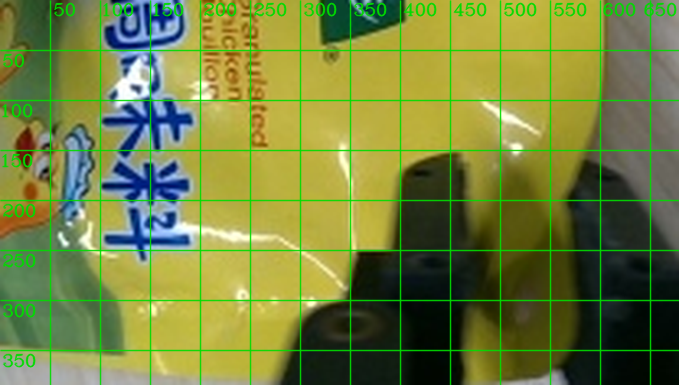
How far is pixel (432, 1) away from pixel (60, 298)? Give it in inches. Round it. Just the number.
4
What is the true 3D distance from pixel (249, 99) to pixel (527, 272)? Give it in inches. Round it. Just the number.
3
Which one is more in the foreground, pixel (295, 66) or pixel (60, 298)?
pixel (295, 66)
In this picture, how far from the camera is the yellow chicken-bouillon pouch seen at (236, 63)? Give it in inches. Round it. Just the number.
5
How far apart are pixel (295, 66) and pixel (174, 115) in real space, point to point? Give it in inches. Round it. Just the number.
1
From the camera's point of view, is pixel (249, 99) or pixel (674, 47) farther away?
pixel (249, 99)
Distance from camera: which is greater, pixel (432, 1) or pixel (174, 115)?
pixel (174, 115)
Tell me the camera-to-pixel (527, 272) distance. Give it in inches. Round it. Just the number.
3
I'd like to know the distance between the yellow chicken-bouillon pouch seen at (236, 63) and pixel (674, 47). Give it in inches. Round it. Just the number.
3
